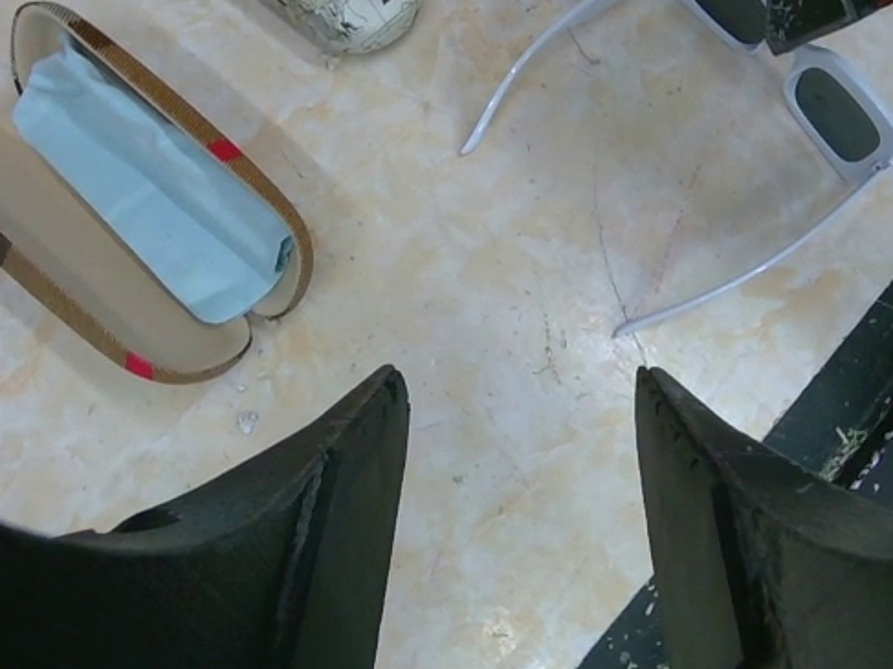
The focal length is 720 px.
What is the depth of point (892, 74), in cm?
37.4
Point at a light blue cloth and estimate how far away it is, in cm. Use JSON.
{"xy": [197, 224], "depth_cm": 29.6}
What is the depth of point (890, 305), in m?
0.353
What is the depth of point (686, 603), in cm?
10.2
